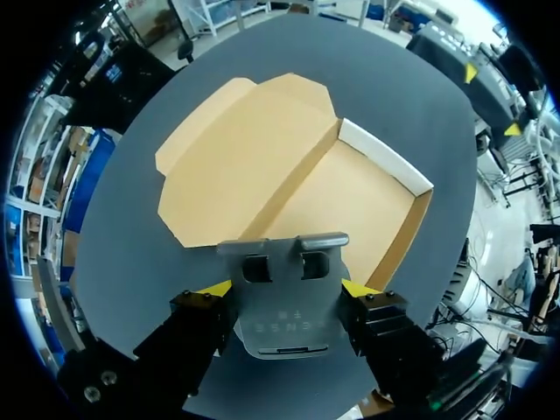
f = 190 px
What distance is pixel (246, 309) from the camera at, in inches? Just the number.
3.8
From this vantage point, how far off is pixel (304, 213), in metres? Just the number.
0.220
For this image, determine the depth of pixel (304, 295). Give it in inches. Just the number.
3.8
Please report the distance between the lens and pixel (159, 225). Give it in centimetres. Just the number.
23.0
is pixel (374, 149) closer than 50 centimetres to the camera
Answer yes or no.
yes
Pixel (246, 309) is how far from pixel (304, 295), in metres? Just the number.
0.035
